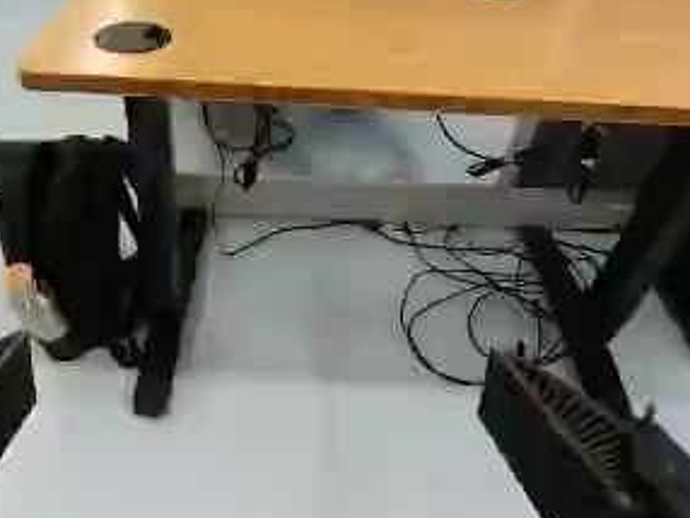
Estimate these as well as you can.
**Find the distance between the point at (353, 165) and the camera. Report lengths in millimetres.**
1407 millimetres or so.

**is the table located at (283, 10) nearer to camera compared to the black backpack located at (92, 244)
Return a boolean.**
true

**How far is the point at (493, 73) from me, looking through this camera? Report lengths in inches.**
The point at (493, 73) sits about 25.8 inches away.

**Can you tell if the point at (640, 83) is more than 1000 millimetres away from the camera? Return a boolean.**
false

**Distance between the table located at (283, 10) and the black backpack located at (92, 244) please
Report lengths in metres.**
They're about 0.514 metres apart.

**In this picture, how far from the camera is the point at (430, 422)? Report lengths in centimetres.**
The point at (430, 422) sits about 109.0 centimetres away.

